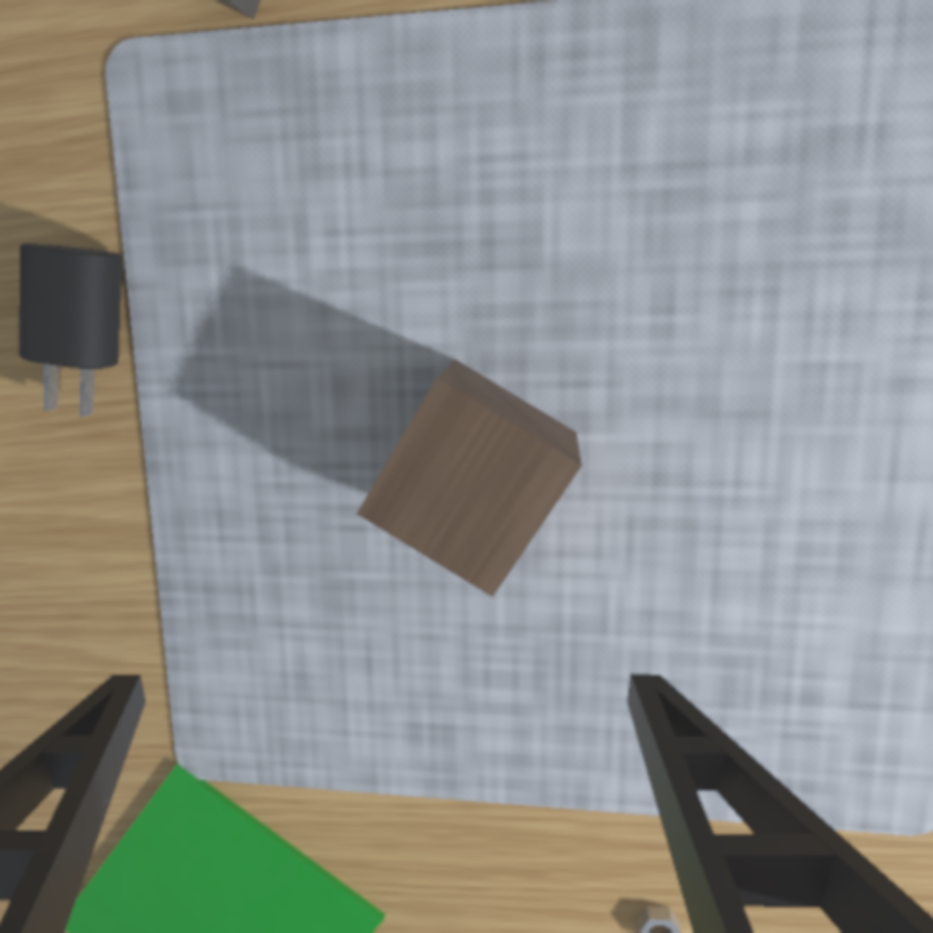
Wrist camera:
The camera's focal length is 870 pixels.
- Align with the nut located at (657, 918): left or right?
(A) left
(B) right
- (B) right
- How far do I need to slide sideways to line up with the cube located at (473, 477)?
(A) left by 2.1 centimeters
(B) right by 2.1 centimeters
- (B) right by 2.1 centimeters
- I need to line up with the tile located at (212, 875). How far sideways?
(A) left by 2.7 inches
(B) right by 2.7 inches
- (A) left by 2.7 inches
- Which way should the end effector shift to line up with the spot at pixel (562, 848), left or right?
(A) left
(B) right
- (B) right
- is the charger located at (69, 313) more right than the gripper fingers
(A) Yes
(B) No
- (B) No
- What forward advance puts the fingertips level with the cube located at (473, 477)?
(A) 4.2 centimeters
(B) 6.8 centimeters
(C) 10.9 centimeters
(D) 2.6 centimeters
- (C) 10.9 centimeters
